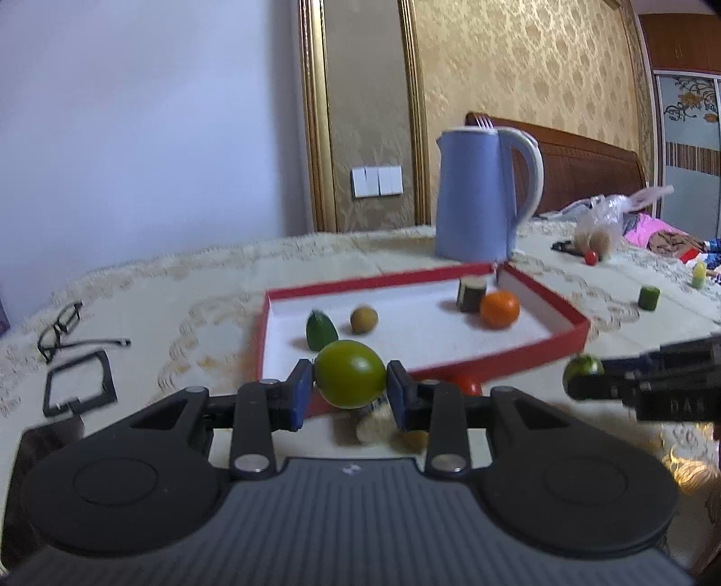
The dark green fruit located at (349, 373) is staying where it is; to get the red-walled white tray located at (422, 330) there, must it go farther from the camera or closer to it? closer
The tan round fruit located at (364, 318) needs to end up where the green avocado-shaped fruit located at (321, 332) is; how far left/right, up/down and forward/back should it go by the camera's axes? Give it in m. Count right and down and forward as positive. -0.04, 0.01, -0.02
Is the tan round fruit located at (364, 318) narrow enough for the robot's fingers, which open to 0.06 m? yes
